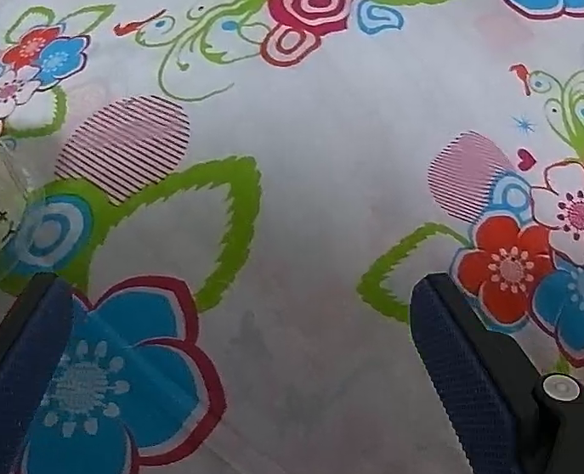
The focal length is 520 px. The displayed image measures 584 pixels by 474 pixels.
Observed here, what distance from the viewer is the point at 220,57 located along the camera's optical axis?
23.2cm

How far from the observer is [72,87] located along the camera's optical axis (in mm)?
235

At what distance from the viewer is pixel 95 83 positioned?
0.23m

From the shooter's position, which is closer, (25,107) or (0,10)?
(25,107)

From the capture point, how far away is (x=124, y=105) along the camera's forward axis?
0.22m

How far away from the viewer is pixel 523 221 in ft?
0.55

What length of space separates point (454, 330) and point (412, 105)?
12.7cm

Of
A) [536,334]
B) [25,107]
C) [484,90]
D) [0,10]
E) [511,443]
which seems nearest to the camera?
[511,443]

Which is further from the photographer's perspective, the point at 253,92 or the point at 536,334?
the point at 253,92

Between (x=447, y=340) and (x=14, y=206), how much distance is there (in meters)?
0.16

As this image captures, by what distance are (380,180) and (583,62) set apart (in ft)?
0.39

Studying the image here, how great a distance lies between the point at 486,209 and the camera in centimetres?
17.2

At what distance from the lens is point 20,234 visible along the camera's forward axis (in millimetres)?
190

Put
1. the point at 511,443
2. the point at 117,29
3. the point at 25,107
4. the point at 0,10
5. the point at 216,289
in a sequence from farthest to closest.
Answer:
the point at 0,10 > the point at 117,29 > the point at 25,107 > the point at 216,289 > the point at 511,443

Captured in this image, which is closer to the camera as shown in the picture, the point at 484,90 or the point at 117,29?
the point at 484,90

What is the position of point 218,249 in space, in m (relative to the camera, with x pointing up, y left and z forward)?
(-0.004, 0.025, 0.177)

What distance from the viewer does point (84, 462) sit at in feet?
0.46

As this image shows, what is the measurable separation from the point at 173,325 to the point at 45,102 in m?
0.14

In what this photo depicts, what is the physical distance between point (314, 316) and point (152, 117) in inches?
4.53

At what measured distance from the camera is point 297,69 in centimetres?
22.1

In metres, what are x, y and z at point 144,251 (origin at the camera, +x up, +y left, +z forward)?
(-0.006, 0.051, 0.180)

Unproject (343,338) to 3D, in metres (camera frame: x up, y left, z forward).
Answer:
(-0.031, -0.016, 0.156)
